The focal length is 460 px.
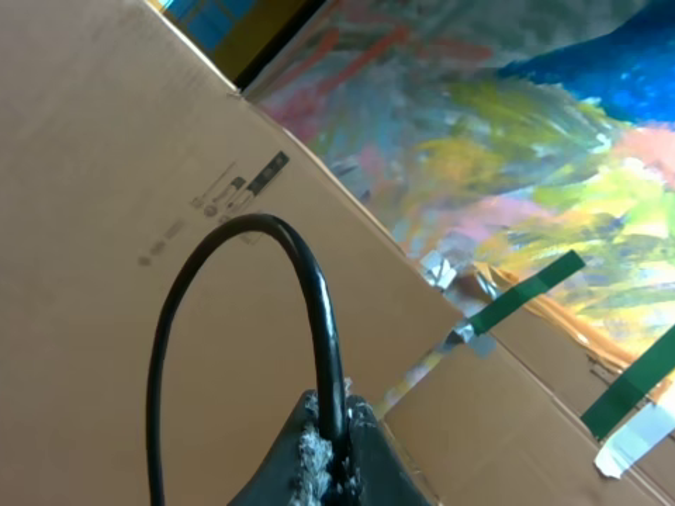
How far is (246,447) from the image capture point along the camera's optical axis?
876 millimetres

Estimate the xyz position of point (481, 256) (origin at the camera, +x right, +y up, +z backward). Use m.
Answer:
(0.350, -0.009, -1.106)

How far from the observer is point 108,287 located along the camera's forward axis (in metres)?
0.558

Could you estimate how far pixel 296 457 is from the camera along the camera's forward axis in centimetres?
6.5

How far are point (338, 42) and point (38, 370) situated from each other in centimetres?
177.9

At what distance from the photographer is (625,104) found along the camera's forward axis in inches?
42.01

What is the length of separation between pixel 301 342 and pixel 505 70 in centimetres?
103.8

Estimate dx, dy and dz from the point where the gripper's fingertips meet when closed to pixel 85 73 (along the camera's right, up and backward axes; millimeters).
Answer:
(-235, 201, -330)

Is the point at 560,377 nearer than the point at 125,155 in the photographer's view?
No

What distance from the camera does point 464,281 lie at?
1083 mm

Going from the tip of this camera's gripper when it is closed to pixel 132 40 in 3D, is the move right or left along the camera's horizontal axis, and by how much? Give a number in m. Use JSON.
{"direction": "left", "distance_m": 0.192}

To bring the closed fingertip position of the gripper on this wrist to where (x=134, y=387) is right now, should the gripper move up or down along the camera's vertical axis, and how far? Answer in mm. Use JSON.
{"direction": "down", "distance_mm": 162}

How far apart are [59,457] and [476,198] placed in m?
1.030

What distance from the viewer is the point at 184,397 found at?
0.721 m

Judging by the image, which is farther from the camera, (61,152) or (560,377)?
(560,377)

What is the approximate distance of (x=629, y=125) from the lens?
1041mm

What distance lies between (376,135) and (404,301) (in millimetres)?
838

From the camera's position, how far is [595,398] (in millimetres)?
841

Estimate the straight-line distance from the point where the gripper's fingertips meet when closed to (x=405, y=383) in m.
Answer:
1.015

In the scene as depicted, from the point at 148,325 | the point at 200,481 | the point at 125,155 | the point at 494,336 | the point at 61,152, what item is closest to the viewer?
the point at 61,152

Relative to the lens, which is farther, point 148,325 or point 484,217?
point 484,217

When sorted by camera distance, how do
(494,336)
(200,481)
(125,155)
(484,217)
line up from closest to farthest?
(125,155)
(200,481)
(494,336)
(484,217)

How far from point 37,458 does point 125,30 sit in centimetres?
60.2

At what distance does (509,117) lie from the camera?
1.242 meters

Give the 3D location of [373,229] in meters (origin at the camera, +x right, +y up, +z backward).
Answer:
(0.057, 0.037, -0.724)

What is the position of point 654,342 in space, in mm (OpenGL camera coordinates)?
(585, -165, -831)

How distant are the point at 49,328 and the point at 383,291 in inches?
19.92
